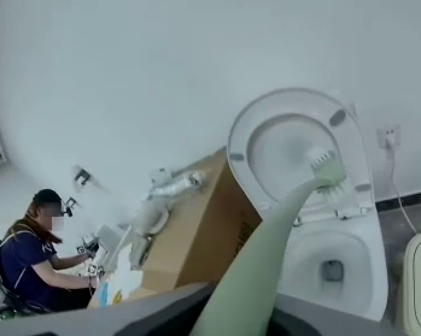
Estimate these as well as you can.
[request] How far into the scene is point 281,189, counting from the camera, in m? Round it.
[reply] About 0.52 meters
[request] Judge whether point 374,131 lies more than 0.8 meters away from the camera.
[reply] No
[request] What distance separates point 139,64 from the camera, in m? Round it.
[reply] About 0.67 meters
